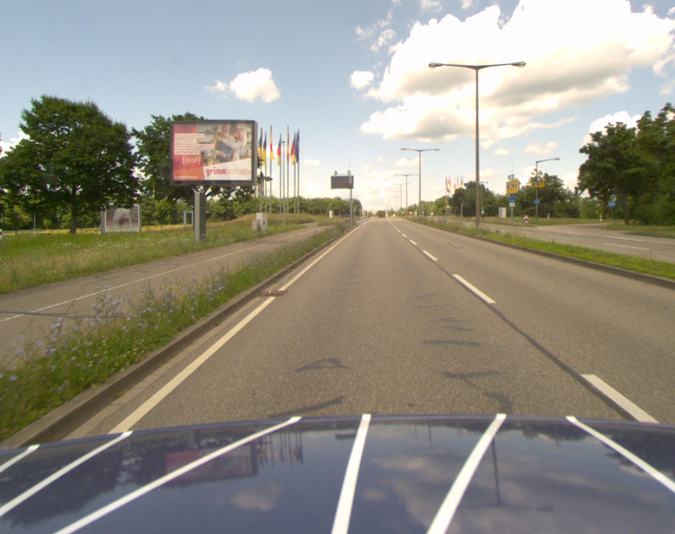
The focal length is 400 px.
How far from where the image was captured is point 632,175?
37.9 metres

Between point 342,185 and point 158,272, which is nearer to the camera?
point 158,272

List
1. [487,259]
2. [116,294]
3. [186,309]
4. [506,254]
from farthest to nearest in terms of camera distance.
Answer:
1. [506,254]
2. [487,259]
3. [116,294]
4. [186,309]

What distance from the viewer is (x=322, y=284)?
9583mm

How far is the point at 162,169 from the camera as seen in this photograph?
38087 millimetres

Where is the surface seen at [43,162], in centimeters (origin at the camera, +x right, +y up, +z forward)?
(-2557, 929, 3604)

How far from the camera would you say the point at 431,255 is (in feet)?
46.5

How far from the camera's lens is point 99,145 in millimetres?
37567

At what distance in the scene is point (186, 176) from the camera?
57.7 ft

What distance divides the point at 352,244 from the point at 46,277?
43.6 feet

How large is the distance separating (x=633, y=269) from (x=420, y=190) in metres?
49.3

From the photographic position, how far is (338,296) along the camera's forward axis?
26.5 ft

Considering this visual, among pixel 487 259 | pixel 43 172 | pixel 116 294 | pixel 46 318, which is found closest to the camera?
pixel 46 318

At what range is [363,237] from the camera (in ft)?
86.2

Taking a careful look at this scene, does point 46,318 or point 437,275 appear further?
point 437,275

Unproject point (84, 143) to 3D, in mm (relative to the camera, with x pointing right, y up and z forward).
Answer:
(-22686, 11297, 36696)

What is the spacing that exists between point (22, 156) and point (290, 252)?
3561 cm

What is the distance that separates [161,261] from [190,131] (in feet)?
24.4

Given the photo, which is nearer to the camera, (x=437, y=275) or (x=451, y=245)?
(x=437, y=275)

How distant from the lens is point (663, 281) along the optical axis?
7.21m

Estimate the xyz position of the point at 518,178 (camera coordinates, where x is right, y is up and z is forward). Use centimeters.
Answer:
(1951, 942, 4045)

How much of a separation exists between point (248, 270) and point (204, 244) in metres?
8.25

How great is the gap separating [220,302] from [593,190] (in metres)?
73.3
